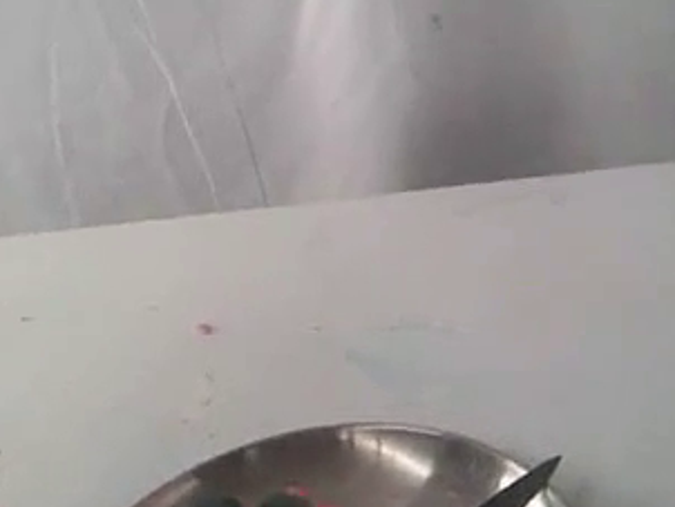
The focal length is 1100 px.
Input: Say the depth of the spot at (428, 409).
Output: 57.1 centimeters
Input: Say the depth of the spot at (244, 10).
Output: 85.1 centimeters
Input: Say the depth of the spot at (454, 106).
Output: 82.3 centimeters
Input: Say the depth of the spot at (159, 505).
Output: 53.8 centimeters
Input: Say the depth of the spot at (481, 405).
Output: 56.3 centimeters
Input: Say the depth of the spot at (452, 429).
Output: 55.2 centimeters
